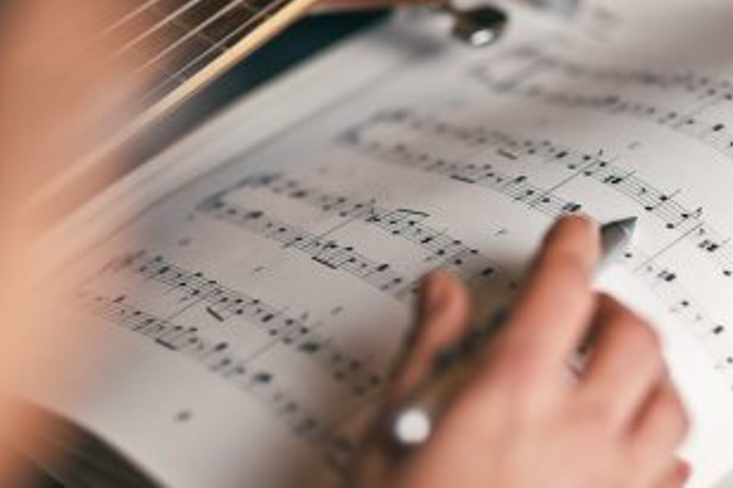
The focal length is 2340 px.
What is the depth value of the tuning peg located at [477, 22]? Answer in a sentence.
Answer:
It's roughly 29.0 inches from the lens.
